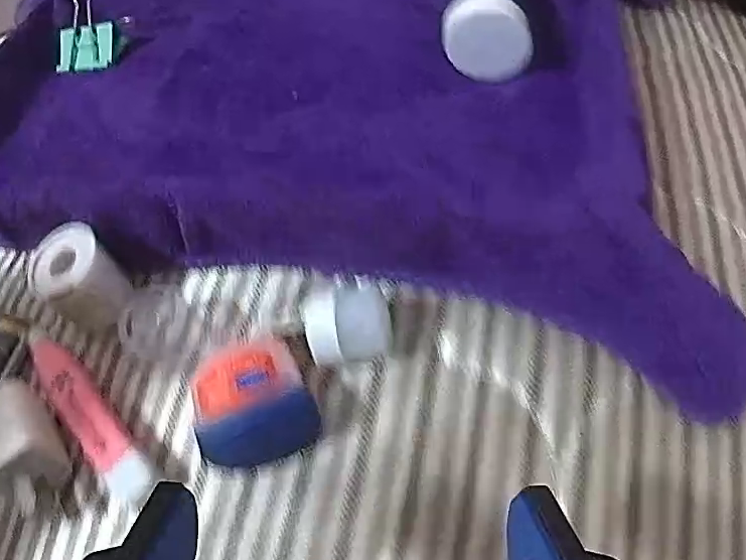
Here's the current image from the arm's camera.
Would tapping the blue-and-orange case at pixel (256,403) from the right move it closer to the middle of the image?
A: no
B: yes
A
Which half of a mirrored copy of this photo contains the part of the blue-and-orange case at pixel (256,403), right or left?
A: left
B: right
B
